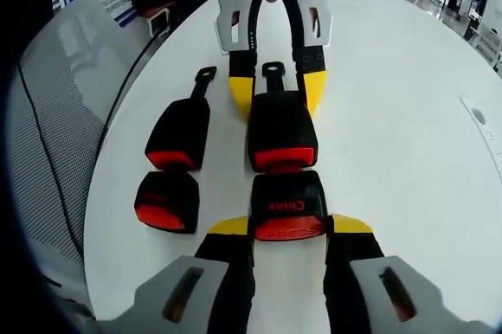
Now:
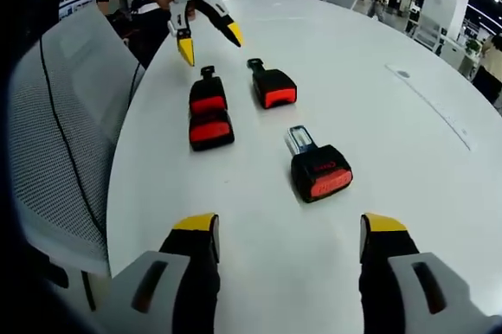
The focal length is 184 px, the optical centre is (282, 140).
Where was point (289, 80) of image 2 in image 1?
[311, 133]
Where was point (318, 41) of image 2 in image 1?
[378, 41]
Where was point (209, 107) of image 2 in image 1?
[170, 163]
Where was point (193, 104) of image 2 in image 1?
[149, 154]
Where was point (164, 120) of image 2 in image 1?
[134, 153]
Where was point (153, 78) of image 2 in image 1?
[151, 74]
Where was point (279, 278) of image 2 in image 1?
out of view
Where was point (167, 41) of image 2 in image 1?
[191, 19]
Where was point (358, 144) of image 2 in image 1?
hidden
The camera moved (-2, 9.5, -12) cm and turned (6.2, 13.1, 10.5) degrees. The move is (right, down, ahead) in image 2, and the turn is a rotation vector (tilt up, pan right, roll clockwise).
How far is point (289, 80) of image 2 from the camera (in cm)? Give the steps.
Match in image 1: (311, 133)
Lens distortion: small
Corrected for the turn = (311, 133) rotated by (-6.2, -13.1, -10.5) degrees = (269, 152)
Shift in y = 152 - 80 = 72 px
Pixels from centre = 152 - 140 = 12 px
Depth = (focal length * move down - pixels from centre * move ahead) / shift = (184 * 9.5 - 12 * (-12)) / 72 = (1748 - (-144)) / 72 = 1892 / 72 = 26.3 cm
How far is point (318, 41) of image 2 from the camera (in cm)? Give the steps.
Match in image 1: (378, 41)
Lens distortion: too large to triangulate
Depth ≈ 46.8 cm
